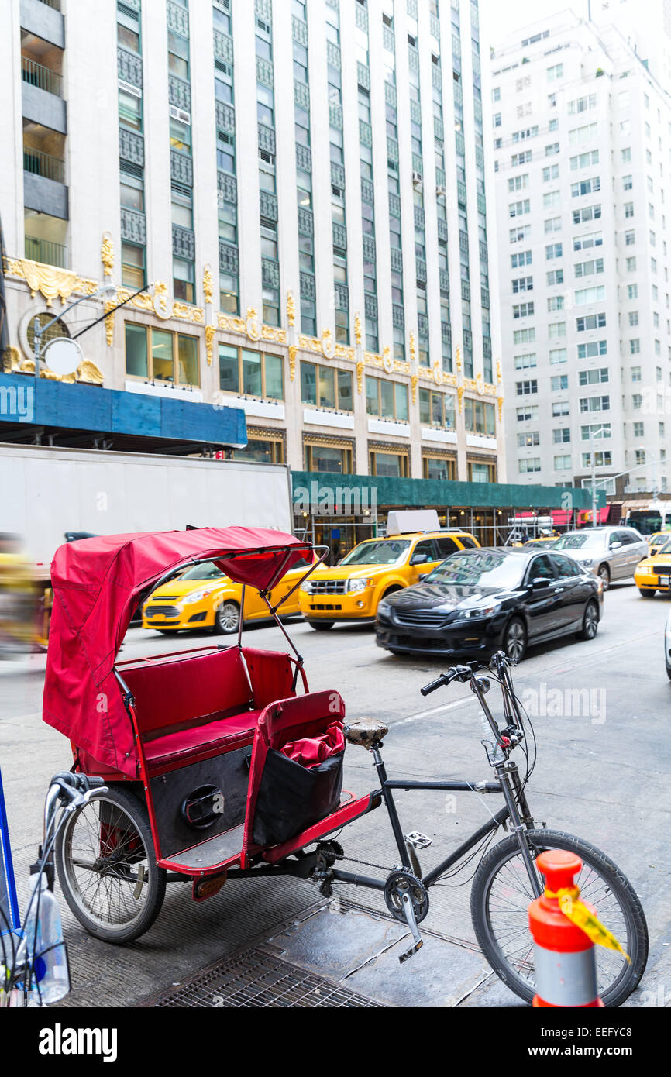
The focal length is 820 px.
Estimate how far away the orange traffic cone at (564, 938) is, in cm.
203.1
